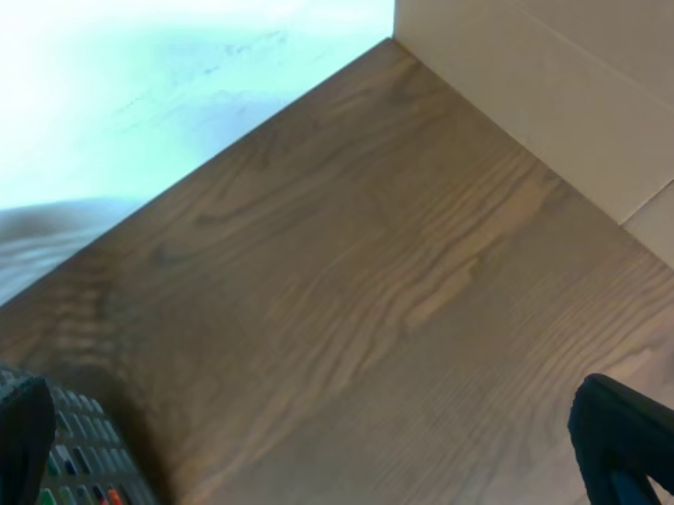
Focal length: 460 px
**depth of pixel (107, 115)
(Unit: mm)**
Looks like 471 millimetres.

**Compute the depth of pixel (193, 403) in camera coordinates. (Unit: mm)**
Pixel (193, 403) sits about 514 millimetres away.

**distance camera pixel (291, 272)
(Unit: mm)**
Roughly 563 millimetres from the viewpoint.

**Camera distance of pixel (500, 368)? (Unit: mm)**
Close to 503 millimetres.

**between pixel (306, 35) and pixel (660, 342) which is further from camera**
Pixel (306, 35) is the more distant one.

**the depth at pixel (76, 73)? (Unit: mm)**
Approximately 415 millimetres.

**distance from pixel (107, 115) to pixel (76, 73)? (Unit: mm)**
They're about 61 millimetres apart.

